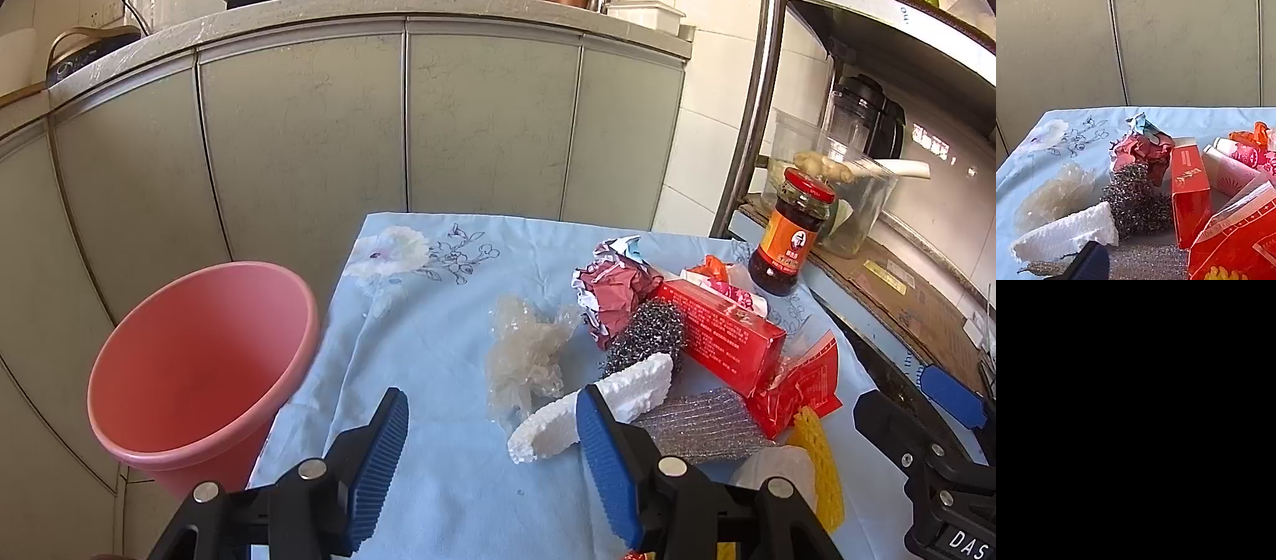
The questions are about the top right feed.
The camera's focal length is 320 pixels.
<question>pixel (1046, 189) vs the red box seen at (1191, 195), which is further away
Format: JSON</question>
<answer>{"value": "pixel (1046, 189)"}</answer>
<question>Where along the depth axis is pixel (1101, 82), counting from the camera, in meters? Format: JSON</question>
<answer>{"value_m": 0.870}</answer>
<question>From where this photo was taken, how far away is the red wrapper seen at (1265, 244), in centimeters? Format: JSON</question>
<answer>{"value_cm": 17.9}</answer>
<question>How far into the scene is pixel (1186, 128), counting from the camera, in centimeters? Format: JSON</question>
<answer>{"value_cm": 39.5}</answer>
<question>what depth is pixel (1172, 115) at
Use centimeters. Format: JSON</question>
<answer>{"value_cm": 42.5}</answer>
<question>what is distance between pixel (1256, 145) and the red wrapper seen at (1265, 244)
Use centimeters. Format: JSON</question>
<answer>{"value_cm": 12.4}</answer>
